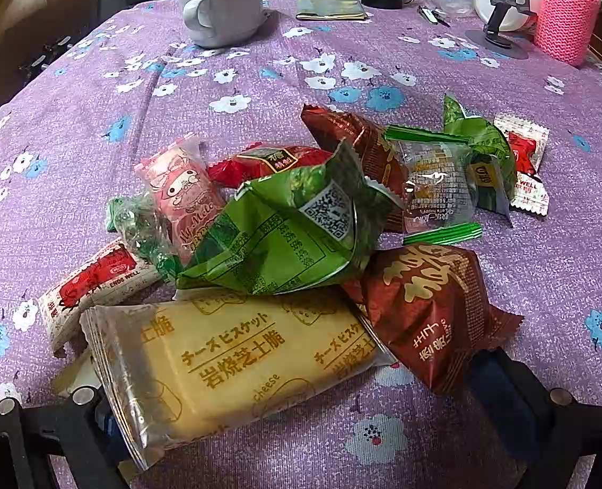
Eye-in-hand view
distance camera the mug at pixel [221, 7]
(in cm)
Roughly 22.7cm.

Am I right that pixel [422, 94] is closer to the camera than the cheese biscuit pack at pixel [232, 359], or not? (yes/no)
no

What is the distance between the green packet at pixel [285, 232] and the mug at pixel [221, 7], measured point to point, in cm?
That's roughly 26.0cm.

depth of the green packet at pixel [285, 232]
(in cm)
8.4cm from the camera.

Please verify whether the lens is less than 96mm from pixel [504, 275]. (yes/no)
no

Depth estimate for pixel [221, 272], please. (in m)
The depth is 0.085m.

